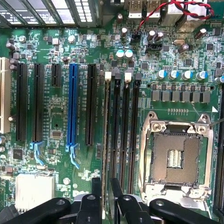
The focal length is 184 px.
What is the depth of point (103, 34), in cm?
20.7
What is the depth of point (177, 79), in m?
0.200
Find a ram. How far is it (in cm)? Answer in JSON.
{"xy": [106, 140], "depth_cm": 21.0}
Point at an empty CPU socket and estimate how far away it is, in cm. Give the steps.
Location: (175, 154)
Edge pixels: (174, 184), (177, 133)
Span in pixels = √((177 - 174)² + (184 - 133)²) = 51 px
Real span ≈ 5.8 cm
Depth = focal length · real span / span in pixels = 184 · 5.8 / 51 = 20.9 cm
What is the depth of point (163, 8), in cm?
18.0
